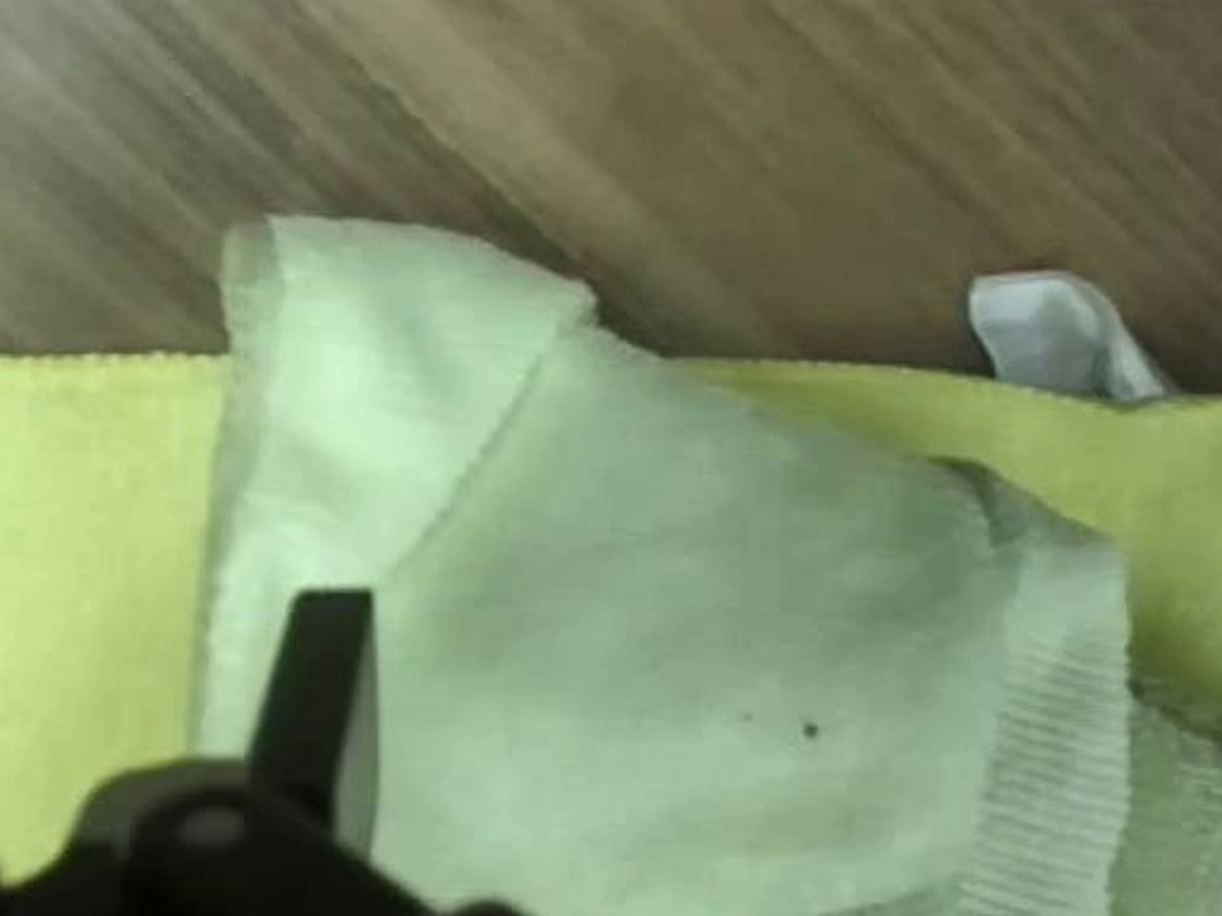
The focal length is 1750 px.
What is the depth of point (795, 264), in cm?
25.2
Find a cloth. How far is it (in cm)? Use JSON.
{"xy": [752, 644], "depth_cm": 20.2}
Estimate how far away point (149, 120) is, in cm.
23.3
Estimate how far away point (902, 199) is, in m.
0.253
